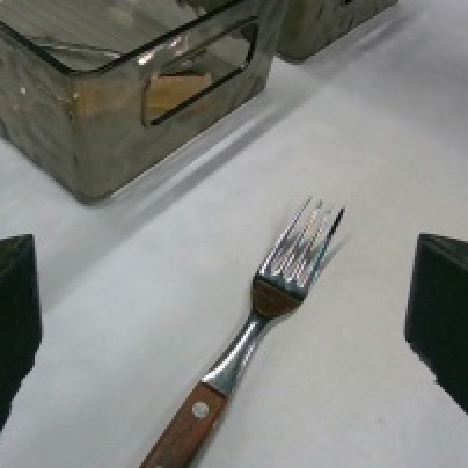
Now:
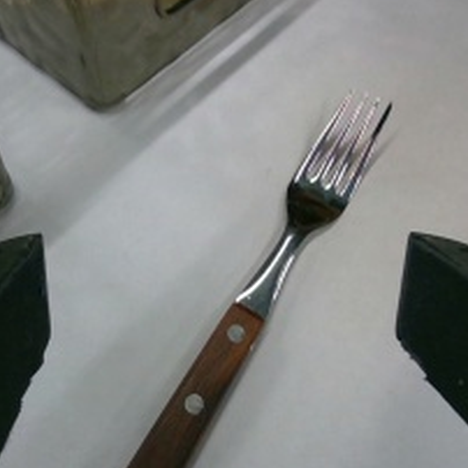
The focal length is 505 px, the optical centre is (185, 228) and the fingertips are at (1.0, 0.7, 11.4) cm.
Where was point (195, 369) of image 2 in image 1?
[161, 443]
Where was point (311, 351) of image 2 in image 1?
[271, 430]
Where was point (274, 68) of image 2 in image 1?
[245, 173]
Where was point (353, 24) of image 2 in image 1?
[315, 138]
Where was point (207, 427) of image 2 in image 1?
out of view
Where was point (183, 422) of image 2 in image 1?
out of view
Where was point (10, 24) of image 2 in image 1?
[14, 126]
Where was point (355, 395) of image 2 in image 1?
out of view
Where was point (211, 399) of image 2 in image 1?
out of view
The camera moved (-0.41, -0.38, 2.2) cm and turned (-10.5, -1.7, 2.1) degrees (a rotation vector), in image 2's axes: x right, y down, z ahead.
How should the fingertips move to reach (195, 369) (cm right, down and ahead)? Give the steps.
Same point in image 1: (161, 443)
Lens distortion: small
Corrected for the turn = (161, 443) rotated by (10.5, 1.7, -2.1) degrees = (183, 341)
Parallax in y = 341 - 369 = -28 px
Pixels from centre = 341 - 228 = 113 px
Depth = (focal length × move down - pixels from centre × move ahead) / parallax = (505 × (-0.38) - 113 × 2.2) / (-28) = (-191.9 - 248.6) / (-28) = -440.5 / (-28) = 15.7 cm
Right of the camera = (x - centre x) × depth / focal length = (195 - 185) × 15.7 / 505 = 0.3 cm
Down from the camera = (y - centre y) × depth / focal length = (369 - 228) × 15.7 / 505 = 4.4 cm
Offset = (right, down, depth) - fingertips = (0.3, 4.4, 15.7) - (1.0, 0.7, 11.4) = (-0.7, 3.7, 4.3) cm
Between the fingers? no
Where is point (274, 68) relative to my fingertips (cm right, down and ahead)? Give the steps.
Same point in image 1: (245, 173)
Lens distortion: small
Corrected for the turn = (245, 173) rotated by (10.5, 1.7, -2.1) degrees = (259, 73)
Parallax in x = 259 - 274 = -15 px
Pixels from centre = 259 - 185 = 74 px
Depth = (focal length × move right - pixels from centre × move ahead) / parallax = (505 × (-0.41) - 74 × 2.2) / (-15) = (-207.05 - 162.8) / (-15) = -369.85 / (-15) = 24.7 cm
Right of the camera = (x - centre x) × depth / focal length = (274 - 185) × 24.7 / 505 = 4.4 cm
Down from the camera = (y - centre y) × depth / focal length = (68 - 228) × 24.7 / 505 = -7.8 cm
Offset = (right, down, depth) - fingertips = (4.4, -7.8, 24.7) - (1.0, 0.7, 11.4) = (3.4, -8.5, 13.3) cm
Between the fingers? no
